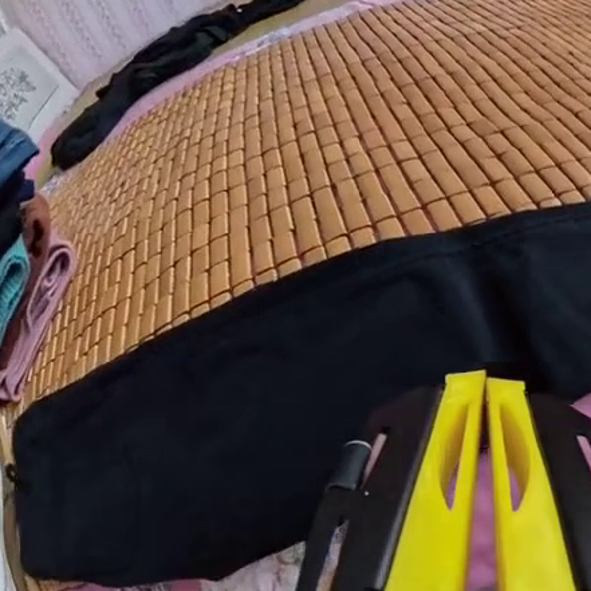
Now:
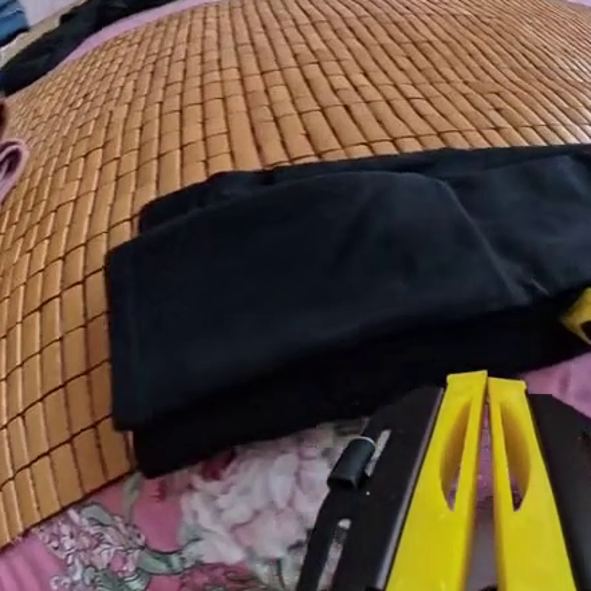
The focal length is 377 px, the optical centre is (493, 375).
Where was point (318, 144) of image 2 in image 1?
[302, 241]
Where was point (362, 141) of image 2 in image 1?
[343, 231]
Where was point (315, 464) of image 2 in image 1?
[288, 572]
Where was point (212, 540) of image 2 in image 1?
out of view
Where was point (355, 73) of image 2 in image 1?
[350, 136]
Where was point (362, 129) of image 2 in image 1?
[345, 214]
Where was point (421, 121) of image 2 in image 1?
[408, 191]
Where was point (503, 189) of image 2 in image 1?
[472, 282]
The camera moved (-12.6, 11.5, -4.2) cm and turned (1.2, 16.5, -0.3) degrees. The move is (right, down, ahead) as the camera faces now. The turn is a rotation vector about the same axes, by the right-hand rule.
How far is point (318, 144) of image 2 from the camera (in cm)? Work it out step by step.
In image 1: (302, 241)
Lens distortion: too large to triangulate
Depth by eye ~ 36.0 cm
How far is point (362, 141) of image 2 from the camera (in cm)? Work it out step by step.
In image 1: (343, 231)
Lens distortion: too large to triangulate
Depth by eye ~ 37.9 cm
